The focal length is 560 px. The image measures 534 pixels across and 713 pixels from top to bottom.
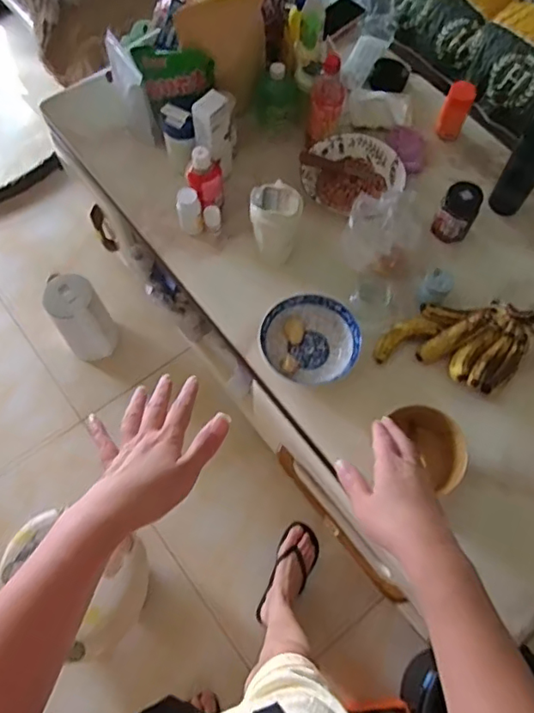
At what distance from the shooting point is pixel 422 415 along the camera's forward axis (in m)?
0.851

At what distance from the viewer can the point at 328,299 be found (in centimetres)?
94.4

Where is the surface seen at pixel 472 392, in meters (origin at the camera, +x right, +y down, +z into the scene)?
(0.337, 0.058, 0.912)

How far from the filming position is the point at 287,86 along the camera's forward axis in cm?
109.8

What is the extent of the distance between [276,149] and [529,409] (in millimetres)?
689

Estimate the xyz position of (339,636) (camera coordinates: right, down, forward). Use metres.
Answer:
(0.161, 0.619, 1.232)

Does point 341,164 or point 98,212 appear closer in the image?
point 341,164

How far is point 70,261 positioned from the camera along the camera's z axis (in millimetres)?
1495

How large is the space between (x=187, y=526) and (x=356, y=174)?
33.49 inches

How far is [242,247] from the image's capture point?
103.2cm

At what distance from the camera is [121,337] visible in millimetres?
1557

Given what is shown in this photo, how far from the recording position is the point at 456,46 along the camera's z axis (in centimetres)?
134.8

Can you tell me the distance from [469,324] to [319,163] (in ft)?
1.360

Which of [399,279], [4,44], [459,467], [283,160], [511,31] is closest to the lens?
[459,467]

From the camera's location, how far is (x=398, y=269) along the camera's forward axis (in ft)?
3.231

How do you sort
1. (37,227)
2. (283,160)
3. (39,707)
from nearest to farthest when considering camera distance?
(39,707) < (283,160) < (37,227)

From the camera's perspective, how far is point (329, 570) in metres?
1.302

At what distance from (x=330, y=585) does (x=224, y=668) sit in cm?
30.1

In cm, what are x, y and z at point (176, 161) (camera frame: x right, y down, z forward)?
(-17.4, -37.4, 107.0)

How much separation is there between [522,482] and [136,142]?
0.930 meters

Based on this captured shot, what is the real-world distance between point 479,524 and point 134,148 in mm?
931

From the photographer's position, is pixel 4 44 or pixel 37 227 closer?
pixel 37 227
